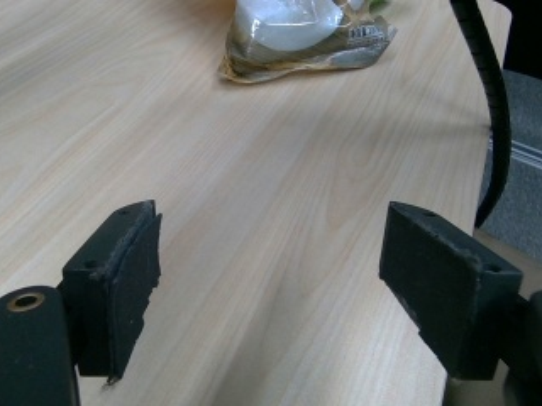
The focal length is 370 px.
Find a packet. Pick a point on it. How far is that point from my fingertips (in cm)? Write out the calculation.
Where the fingertips would meet: pixel (270, 227), depth ≈ 11.4 cm
Packet: pixel (290, 36), depth ≈ 25.5 cm
Ahead = object depth - fingertip depth = 25.5 - 11.4 = 14.1 cm
Right of the fingertips ≈ 2.6 cm
Down from the fingertips ≈ -12.4 cm
Straight-line distance = √(ahead² + right² + down²) = √(14.1² + 2.6² + (-12.4)²) = 19.0 cm
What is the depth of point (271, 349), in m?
0.159
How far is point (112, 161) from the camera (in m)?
0.214
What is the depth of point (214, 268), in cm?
17.9
